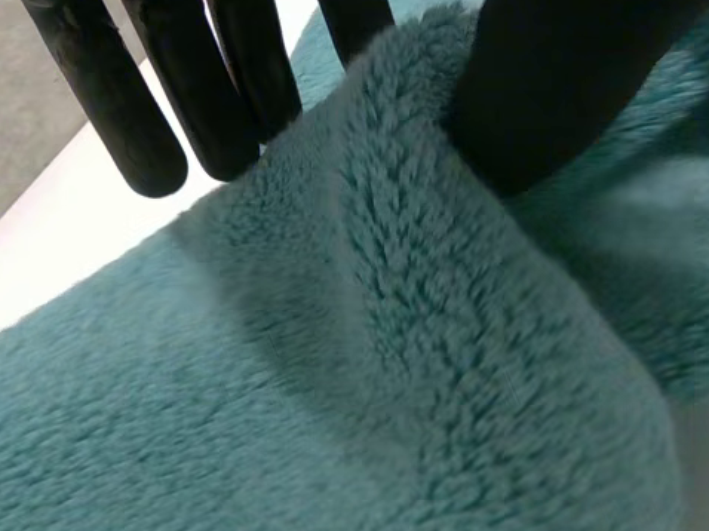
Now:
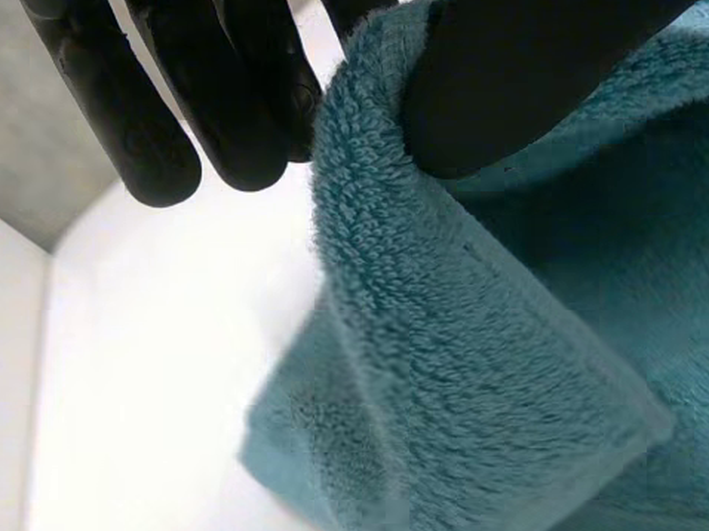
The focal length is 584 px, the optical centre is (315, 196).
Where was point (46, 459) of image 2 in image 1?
out of view
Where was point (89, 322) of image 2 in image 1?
out of view
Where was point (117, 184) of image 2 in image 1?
out of view
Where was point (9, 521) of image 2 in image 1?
out of view
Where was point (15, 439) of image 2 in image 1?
out of view
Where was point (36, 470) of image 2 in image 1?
out of view
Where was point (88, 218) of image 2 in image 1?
out of view
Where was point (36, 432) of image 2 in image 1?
out of view
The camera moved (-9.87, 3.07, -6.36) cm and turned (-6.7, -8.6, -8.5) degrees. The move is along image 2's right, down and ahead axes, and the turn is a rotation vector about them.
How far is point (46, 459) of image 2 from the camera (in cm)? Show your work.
Same point in image 1: out of view, so can't triangulate
Depth ≈ 39.4 cm
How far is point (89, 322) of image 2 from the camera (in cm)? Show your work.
Same point in image 1: out of view, so can't triangulate
Depth ≈ 50.1 cm
